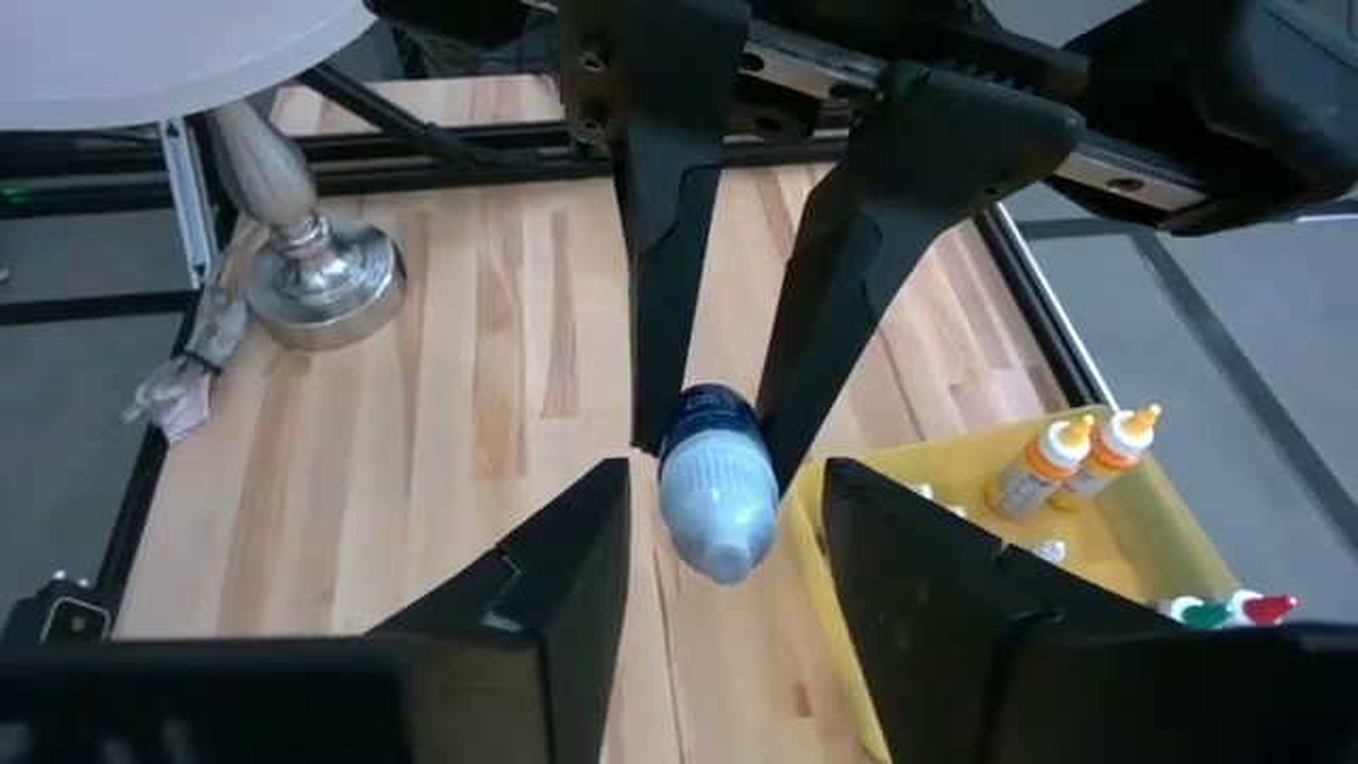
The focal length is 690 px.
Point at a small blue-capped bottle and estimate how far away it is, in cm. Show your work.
Location: (718, 484)
Endpoints: (661, 487), (776, 482)
Size in the image = sqrt((776 - 661)^2 + (487 - 482)^2) = 115 px
Physical size: about 1.7 cm
Distance from the camera = focal length * physical size / size in the image = 690 * 1.7 / 115 = 10.2 cm
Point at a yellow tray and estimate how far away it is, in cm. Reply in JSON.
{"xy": [1138, 544], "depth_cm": 50.1}
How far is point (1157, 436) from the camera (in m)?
1.577
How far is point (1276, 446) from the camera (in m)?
1.573
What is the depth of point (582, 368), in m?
0.582
